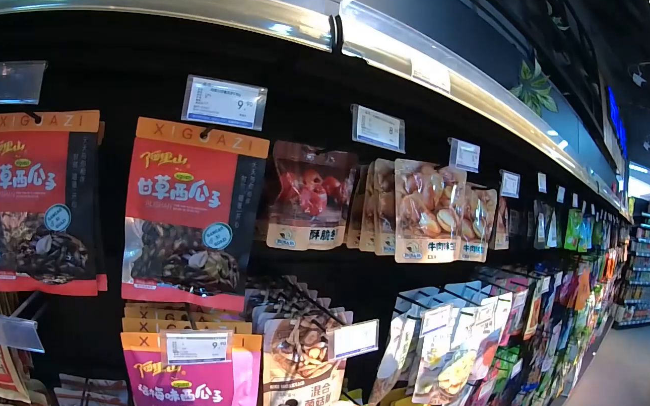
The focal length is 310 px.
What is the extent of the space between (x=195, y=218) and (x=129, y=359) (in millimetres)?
211

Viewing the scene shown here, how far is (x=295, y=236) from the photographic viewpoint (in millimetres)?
448

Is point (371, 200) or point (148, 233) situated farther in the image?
point (371, 200)

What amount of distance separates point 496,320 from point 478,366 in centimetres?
13.2

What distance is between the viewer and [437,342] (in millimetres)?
585

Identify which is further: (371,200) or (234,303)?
(371,200)

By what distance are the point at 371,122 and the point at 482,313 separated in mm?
450

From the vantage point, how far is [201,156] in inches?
14.32

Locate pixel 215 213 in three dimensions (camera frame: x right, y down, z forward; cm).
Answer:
(-13.6, 1.4, 37.2)

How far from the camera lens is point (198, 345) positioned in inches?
11.02

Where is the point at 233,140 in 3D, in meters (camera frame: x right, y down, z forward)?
(-0.116, -0.080, 0.380)

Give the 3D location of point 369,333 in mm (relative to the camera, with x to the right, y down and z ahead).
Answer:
(61, 172, 383)

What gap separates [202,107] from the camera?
0.26 metres

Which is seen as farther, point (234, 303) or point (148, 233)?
point (234, 303)

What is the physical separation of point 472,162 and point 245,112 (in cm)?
35.6

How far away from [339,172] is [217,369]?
0.34 metres

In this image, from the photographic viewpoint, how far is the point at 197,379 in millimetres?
330

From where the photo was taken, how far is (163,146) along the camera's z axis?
1.116ft

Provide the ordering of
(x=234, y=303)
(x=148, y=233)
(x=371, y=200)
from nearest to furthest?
1. (x=148, y=233)
2. (x=234, y=303)
3. (x=371, y=200)

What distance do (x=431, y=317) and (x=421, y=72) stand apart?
35.5cm

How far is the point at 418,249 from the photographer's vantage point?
0.46 m

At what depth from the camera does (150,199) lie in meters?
0.34

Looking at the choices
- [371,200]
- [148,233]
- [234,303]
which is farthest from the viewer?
[371,200]
